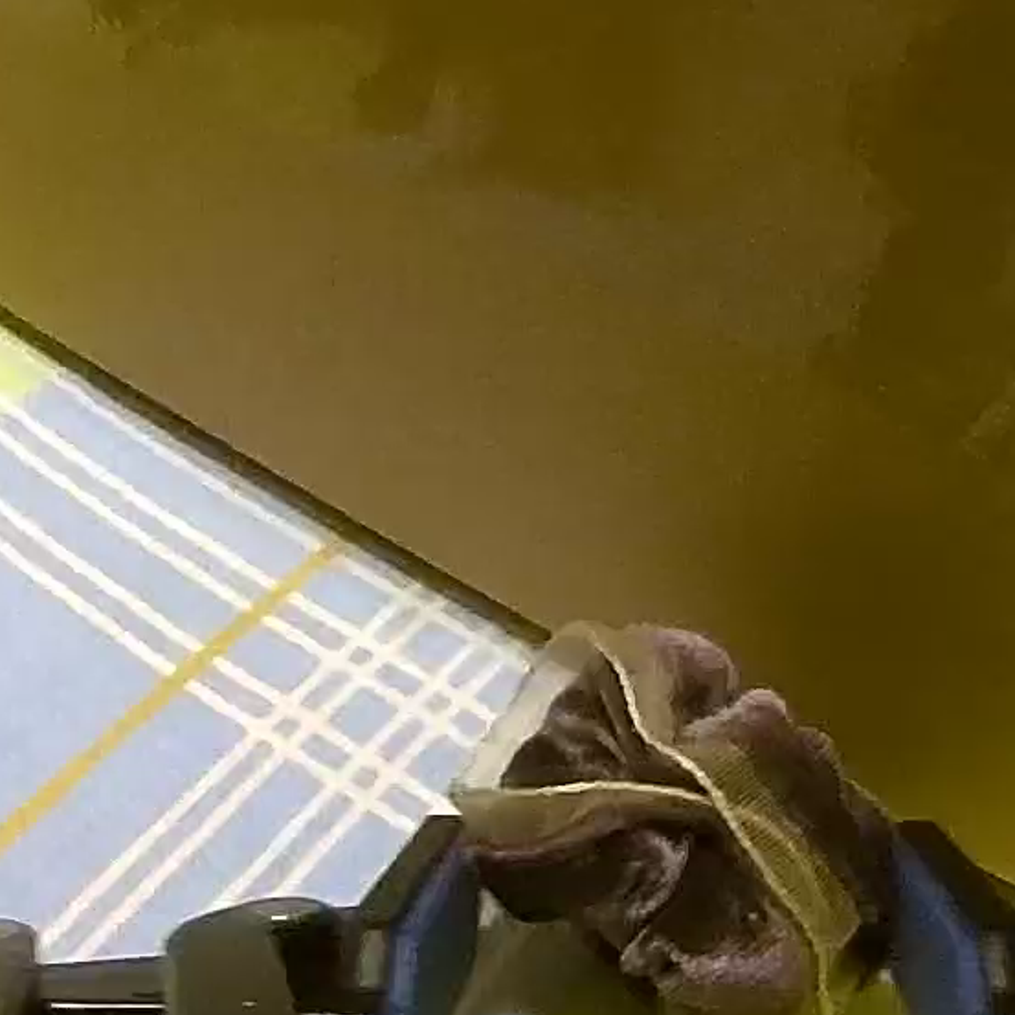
To reach the horizontal middle of the picture, the box @ (867, 278) must slide left.
In this photo, the way the box @ (867, 278) must go, left or right, to reach the soft scrunchie is left.
The soft scrunchie is the target; the vertical direction the box @ (867, 278) needs to travel in the image is down.
